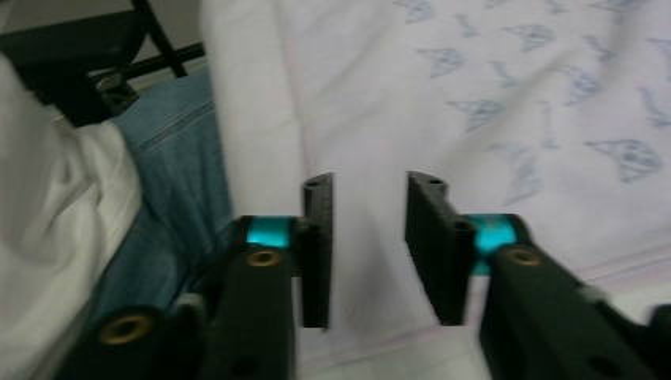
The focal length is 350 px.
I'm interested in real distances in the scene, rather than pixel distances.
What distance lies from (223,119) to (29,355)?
0.606 ft

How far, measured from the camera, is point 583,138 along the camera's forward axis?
0.180 meters

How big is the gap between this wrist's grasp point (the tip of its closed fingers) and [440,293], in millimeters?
39

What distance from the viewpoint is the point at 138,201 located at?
30.1 centimetres

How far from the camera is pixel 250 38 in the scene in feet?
0.908

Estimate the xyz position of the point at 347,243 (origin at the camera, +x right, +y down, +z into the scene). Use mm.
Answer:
(6, 26, 169)

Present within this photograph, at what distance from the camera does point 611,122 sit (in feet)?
0.597

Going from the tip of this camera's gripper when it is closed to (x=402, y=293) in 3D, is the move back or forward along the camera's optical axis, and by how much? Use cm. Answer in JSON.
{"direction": "forward", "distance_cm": 4.0}

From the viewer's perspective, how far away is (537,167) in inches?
6.89

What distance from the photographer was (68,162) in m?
0.295

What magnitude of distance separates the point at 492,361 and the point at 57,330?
26.4 centimetres

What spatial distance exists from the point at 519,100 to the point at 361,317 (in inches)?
6.02

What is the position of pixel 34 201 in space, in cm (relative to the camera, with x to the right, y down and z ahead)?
(-21.6, 0.9, 24.5)

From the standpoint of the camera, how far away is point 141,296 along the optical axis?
0.942 feet

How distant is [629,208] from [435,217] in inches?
5.22

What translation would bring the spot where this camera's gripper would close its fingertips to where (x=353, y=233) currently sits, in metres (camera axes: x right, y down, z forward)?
(0.000, 0.015, 0.059)

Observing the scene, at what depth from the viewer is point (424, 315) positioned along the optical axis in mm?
146

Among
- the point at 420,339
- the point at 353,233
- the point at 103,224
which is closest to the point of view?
the point at 420,339

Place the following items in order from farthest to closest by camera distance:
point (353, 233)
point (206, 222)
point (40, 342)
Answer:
point (206, 222) → point (40, 342) → point (353, 233)

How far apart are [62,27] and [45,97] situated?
0.285ft

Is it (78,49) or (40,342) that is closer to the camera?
(40,342)

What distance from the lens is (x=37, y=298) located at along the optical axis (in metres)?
0.220

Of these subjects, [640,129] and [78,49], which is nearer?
[640,129]

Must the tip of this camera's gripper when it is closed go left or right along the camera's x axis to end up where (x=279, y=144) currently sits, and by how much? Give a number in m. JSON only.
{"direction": "left", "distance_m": 0.043}

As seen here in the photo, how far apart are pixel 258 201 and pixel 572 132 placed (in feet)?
0.569

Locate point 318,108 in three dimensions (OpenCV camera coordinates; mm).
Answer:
(-10, -52, 222)

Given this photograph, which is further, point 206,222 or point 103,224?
point 206,222
